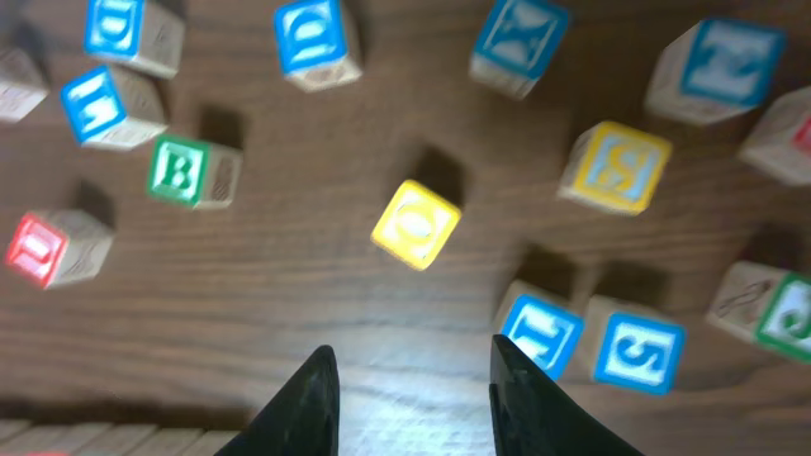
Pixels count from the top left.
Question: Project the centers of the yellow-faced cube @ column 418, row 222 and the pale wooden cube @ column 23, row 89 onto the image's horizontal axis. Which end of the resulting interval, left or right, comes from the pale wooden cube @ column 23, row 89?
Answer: left

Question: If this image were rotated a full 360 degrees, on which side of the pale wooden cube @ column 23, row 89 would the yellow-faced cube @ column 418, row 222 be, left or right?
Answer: right

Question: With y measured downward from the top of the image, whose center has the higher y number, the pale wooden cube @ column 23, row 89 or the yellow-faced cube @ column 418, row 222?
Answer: the yellow-faced cube

